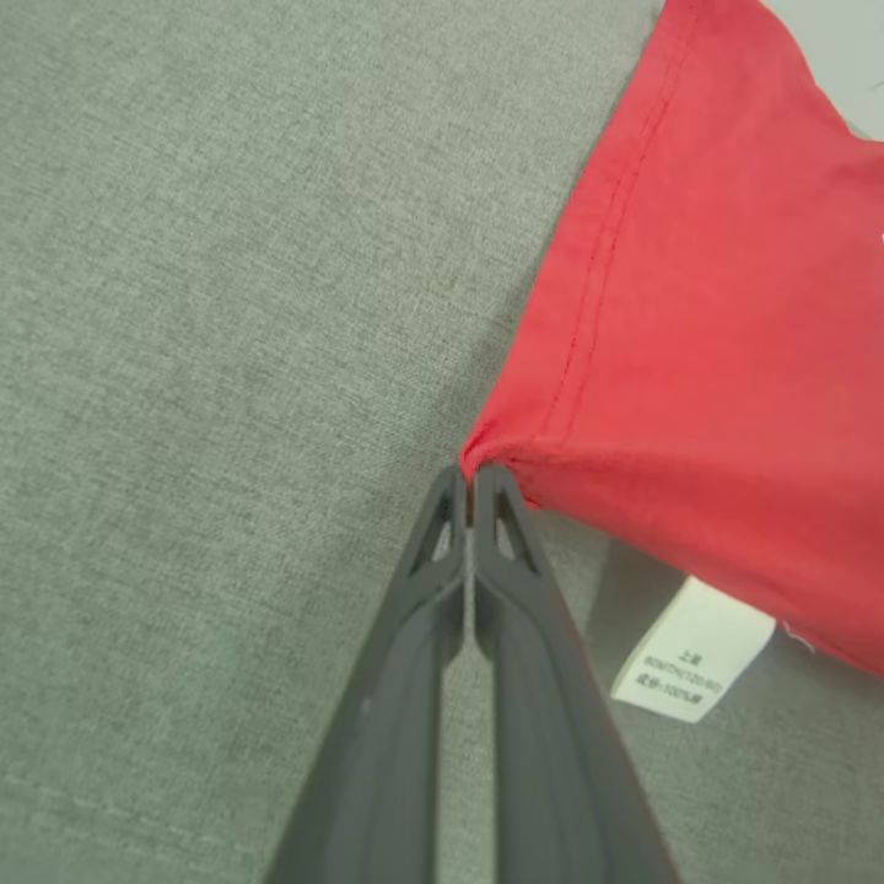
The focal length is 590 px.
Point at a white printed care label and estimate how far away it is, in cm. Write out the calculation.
Pixel: (710, 634)
Edge pixels: (653, 710), (735, 599)
Size in the image = √((735 - 653)² + (710 - 599)²) = 138 px
Actual size ≈ 3.3 cm
Depth = focal length × actual size / size in the image = 590 × 3.3 / 138 = 14.1 cm
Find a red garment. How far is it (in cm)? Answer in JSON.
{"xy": [830, 394], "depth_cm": 19.2}
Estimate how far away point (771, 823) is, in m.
0.146
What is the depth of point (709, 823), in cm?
14.0
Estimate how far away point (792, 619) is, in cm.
15.9
